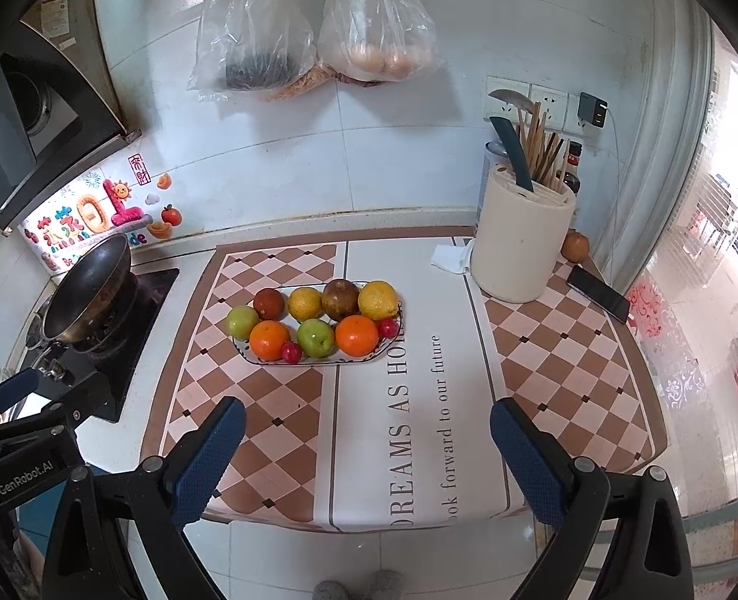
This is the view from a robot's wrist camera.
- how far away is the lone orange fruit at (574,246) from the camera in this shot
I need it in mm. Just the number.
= 534
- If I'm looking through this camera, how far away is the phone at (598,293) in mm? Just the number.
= 487
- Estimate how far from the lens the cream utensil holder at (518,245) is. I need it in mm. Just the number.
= 418
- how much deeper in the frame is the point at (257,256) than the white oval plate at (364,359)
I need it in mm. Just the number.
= 219
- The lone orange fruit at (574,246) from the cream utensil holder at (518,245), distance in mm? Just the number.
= 245
